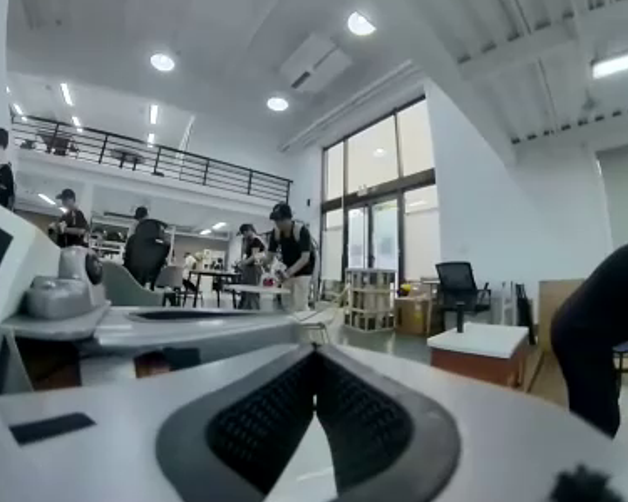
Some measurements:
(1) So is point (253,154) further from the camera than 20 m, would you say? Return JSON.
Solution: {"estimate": false}
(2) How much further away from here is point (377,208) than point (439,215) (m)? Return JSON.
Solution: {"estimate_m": 1.44}
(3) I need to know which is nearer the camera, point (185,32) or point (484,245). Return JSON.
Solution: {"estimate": "point (484,245)"}
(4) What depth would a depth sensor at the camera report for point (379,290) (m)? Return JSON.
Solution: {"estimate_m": 3.48}
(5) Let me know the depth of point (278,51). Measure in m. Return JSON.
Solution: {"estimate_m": 4.62}
